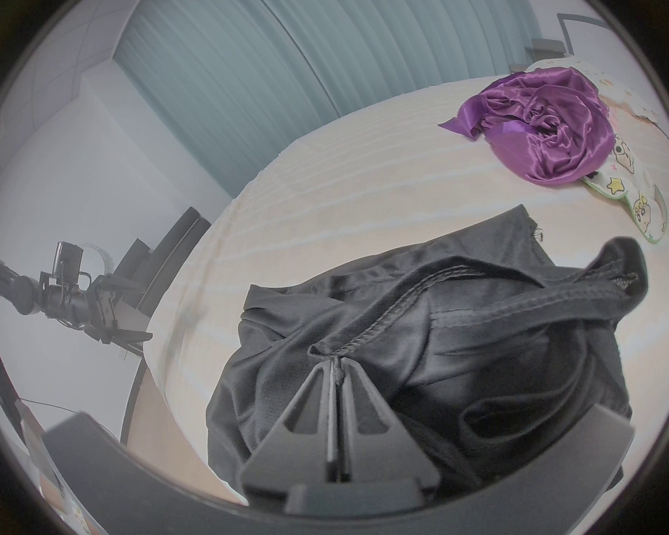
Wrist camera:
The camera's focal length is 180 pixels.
Relative to the camera, pixel column 228, row 287 sits at a depth of 28.9 cm.
Depth comparison of pixel column 202, row 278 and pixel column 406, row 255: the farther is pixel column 202, row 278.
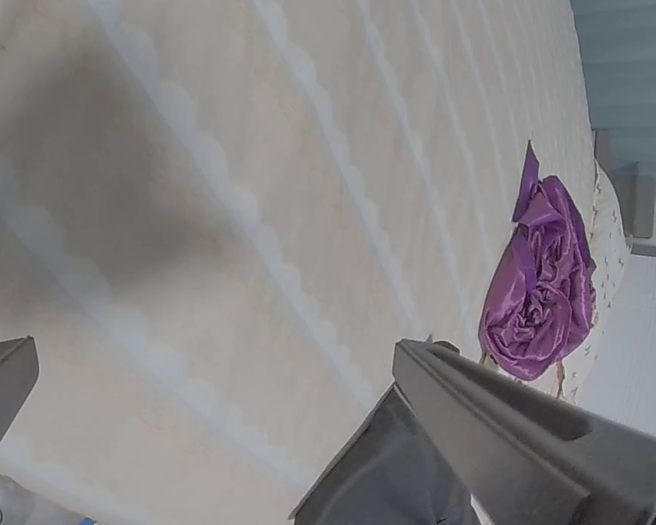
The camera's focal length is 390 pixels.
Relative to the camera, pixel column 10, row 390 sits at a depth of 7.0 cm.
Depth comparison of pixel column 163, row 221 and pixel column 327, row 305: the farther is pixel column 327, row 305.
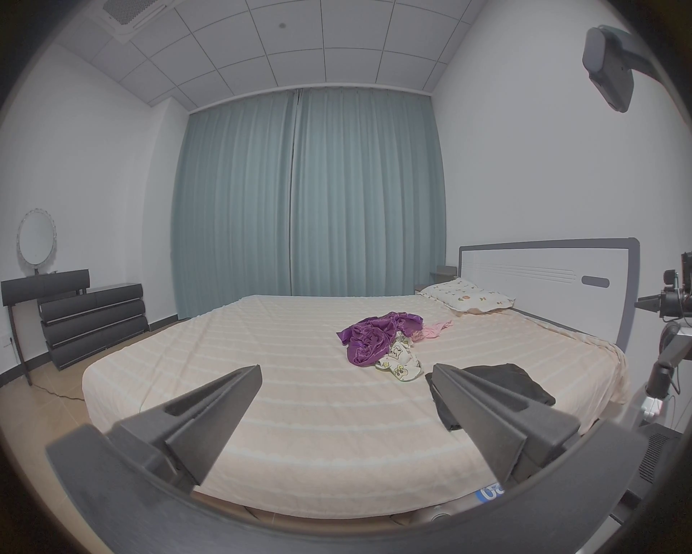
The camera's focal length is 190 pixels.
Relative to the camera, pixel column 475, row 130 sits at a depth of 115.1 cm.
Depth comparison of pixel column 427, row 338 and pixel column 473, row 187: the farther is pixel column 473, row 187.
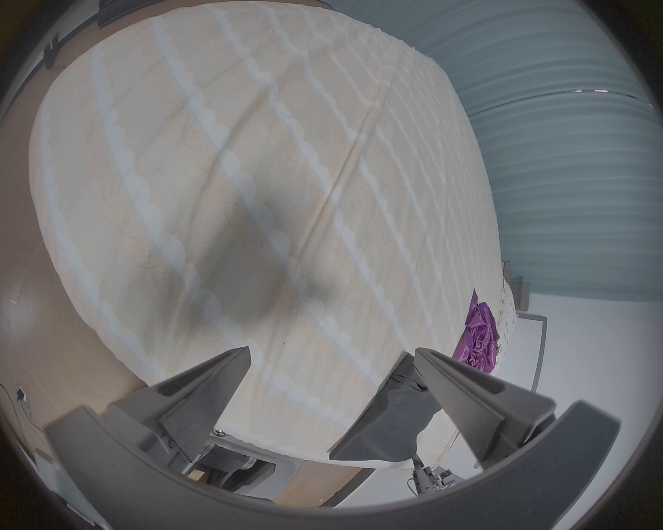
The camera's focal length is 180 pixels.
Relative to the camera, pixel column 294, row 115 sits at a depth of 14.5 cm.
Depth comparison of pixel column 281, row 206 and pixel column 338, row 283: the farther is pixel column 338, row 283.
